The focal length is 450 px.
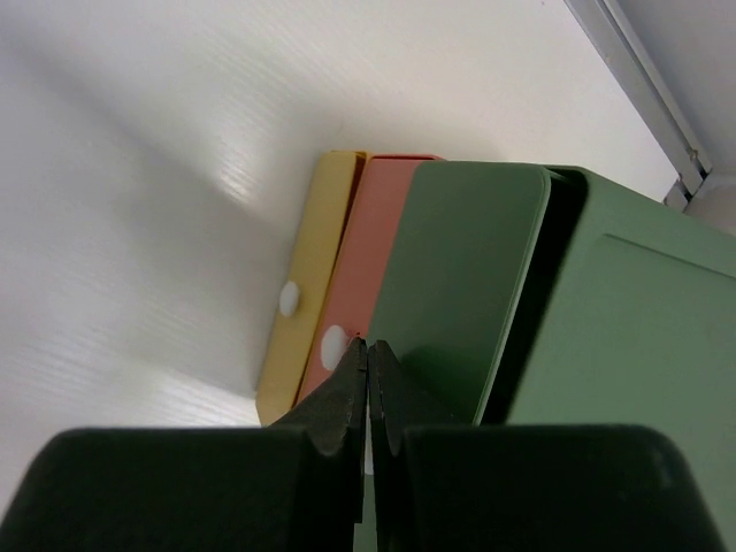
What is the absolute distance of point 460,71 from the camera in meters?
0.324

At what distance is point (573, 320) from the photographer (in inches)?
4.51

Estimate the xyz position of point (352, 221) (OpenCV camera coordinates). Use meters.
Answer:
(-0.012, -0.031, 0.234)

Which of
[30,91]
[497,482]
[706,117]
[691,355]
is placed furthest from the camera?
[706,117]

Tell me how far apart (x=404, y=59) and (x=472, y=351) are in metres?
0.255

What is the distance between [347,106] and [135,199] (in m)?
0.145

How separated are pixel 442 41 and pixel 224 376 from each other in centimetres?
27.9

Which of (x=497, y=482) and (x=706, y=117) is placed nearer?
(x=497, y=482)

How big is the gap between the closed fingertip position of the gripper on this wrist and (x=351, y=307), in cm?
6.8

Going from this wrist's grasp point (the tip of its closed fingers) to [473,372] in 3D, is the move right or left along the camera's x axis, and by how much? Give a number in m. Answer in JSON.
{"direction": "right", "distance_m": 0.027}

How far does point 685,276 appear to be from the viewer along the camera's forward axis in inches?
5.28

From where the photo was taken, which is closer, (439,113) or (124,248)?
(124,248)

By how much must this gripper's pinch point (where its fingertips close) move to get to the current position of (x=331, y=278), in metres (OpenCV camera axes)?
(-0.021, -0.023, 0.095)

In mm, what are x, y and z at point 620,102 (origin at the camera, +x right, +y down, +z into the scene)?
(214, -157, 392)

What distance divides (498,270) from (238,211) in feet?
0.714

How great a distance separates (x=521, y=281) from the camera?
105mm

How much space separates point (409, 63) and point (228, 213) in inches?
6.26

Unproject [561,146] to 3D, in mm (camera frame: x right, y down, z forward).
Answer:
(156, -114, 380)

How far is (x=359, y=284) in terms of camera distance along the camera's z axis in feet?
0.698

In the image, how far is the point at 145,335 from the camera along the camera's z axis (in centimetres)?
28.7

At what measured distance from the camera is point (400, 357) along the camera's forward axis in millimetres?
145

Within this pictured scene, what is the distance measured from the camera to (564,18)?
346 mm

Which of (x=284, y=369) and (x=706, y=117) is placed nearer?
(x=284, y=369)

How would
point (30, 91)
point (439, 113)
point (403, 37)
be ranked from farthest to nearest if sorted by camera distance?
point (439, 113) → point (403, 37) → point (30, 91)

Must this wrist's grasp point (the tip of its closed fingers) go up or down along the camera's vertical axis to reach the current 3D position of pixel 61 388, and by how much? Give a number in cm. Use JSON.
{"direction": "down", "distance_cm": 4.4}

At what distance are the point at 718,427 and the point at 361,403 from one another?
14.9 cm

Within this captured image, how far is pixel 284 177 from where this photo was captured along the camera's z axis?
295 millimetres
